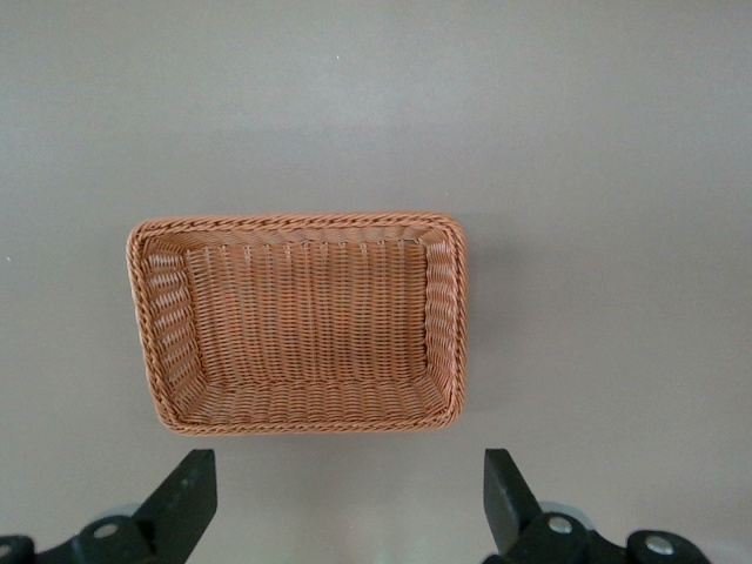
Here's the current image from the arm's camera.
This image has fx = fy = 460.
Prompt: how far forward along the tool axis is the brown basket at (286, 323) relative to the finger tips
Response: approx. 37.1 cm

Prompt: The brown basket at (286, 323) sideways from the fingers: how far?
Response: 10.0 cm to the left

